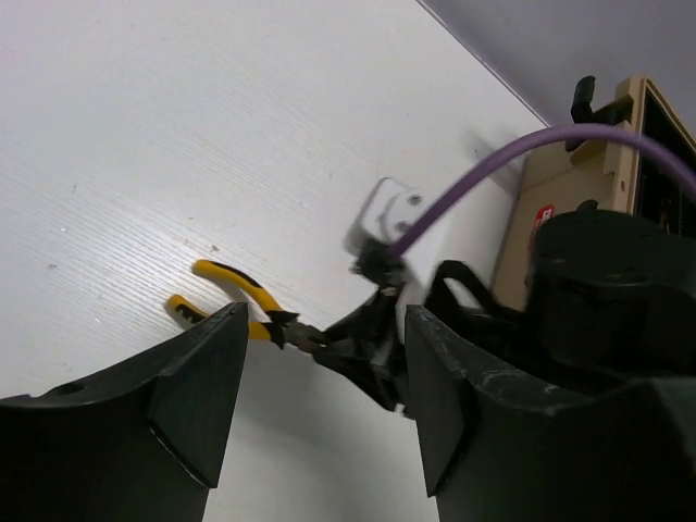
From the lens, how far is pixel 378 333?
0.24 meters

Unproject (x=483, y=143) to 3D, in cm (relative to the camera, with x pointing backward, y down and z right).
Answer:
(-61.8, -17.7, 20.9)

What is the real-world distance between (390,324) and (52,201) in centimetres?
26.9

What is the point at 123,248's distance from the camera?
1.100ft

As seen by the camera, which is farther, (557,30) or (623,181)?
(557,30)

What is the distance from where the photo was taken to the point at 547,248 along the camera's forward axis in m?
0.19

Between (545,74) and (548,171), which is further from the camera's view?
(545,74)

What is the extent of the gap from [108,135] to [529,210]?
1.640ft

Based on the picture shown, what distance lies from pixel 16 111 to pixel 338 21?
0.37 metres

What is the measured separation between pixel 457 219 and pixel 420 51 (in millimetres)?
248

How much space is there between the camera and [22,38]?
1.096 ft

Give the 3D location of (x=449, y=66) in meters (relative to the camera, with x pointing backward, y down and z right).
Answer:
(-0.622, -0.291, 0.161)

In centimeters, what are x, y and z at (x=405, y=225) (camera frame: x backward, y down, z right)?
(-20.6, -1.9, 3.2)

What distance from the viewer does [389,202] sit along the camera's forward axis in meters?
0.21

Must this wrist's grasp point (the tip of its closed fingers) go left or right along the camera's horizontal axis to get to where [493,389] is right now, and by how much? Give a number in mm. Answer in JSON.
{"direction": "right", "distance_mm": 32}

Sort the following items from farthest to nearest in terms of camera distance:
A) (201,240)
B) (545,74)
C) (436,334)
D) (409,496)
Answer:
1. (545,74)
2. (409,496)
3. (201,240)
4. (436,334)

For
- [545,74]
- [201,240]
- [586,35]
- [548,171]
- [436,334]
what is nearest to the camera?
[436,334]

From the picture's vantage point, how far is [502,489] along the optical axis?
0.207 ft

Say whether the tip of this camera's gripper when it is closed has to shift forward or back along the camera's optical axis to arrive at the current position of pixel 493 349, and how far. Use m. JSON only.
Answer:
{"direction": "forward", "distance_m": 0.081}

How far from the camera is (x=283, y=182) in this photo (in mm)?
426

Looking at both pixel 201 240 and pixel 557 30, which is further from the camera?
pixel 557 30

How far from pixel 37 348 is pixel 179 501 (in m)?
0.27

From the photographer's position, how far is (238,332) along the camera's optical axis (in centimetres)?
13.7

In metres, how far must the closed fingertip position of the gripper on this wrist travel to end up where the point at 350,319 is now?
0.17

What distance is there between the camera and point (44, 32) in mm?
343

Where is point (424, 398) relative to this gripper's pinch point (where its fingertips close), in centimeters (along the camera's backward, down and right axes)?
(3.9, 1.8, 2.7)

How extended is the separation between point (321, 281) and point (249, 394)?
126mm
